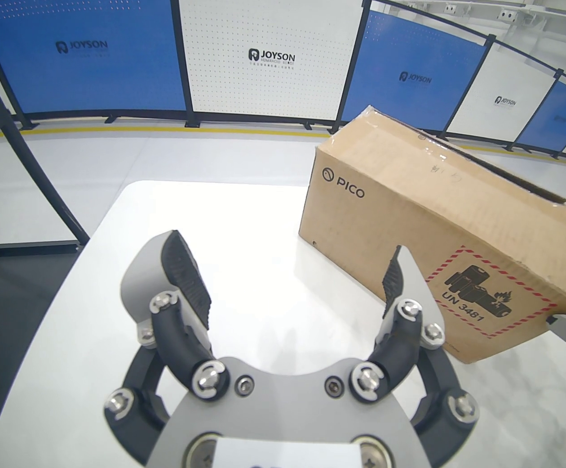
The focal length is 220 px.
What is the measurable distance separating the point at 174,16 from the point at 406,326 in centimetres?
231.5

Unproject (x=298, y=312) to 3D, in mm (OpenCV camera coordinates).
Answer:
(21, 107, 292)

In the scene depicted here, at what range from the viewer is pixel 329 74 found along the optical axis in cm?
194.2

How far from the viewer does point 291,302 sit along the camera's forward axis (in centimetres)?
30.1

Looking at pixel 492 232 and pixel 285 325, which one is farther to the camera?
pixel 285 325

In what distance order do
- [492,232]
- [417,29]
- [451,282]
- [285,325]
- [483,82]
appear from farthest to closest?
[483,82] → [417,29] → [285,325] → [451,282] → [492,232]

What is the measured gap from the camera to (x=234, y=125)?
2.107 meters

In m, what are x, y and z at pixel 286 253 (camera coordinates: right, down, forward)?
(0.007, 0.033, 0.359)

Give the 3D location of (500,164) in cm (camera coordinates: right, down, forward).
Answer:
(267.4, -85.2, 239.5)

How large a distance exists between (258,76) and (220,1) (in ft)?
1.844

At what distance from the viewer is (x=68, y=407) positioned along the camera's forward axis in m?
0.195

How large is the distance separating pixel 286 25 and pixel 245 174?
50.06 inches

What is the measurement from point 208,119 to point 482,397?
7.980 ft

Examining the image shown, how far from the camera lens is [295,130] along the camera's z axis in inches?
86.89

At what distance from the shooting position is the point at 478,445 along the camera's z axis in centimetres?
19.8

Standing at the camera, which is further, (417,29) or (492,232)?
(417,29)

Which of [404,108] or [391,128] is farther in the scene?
[404,108]

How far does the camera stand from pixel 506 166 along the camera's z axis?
2.404m

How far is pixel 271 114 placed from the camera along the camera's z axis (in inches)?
83.14

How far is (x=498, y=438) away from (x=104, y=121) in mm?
2796

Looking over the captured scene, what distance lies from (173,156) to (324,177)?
1.699 m

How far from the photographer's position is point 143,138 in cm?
175.1

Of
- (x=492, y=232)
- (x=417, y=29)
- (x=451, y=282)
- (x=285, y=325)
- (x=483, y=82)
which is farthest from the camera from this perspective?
(x=483, y=82)
